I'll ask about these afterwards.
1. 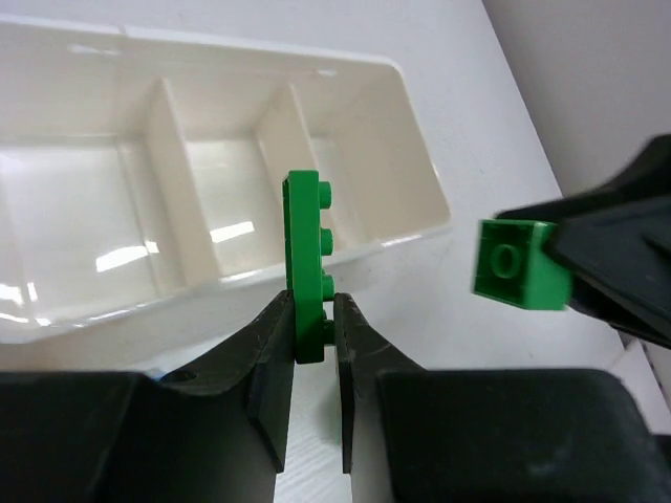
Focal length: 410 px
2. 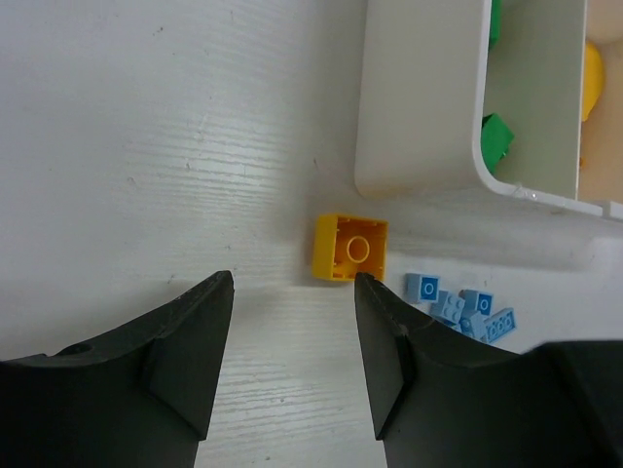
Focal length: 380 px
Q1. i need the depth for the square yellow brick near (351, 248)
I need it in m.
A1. Roughly 0.187 m.

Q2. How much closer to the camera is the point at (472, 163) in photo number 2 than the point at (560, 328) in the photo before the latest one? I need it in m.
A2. 0.394 m.

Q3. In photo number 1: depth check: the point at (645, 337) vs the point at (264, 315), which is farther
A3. The point at (645, 337).

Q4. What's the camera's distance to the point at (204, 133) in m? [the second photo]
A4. Roughly 0.173 m.

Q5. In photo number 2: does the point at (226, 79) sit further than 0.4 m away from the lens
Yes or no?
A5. No.

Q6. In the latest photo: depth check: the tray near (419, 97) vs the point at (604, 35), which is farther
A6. The point at (604, 35).

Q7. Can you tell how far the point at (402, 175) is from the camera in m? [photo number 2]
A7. Roughly 0.164 m.

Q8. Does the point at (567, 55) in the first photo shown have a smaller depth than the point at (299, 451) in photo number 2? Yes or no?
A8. No.

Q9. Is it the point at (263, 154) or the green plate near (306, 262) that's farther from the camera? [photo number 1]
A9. The point at (263, 154).

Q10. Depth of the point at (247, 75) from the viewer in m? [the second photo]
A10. Roughly 0.182 m.

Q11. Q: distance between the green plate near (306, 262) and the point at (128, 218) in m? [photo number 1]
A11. Roughly 0.187 m.

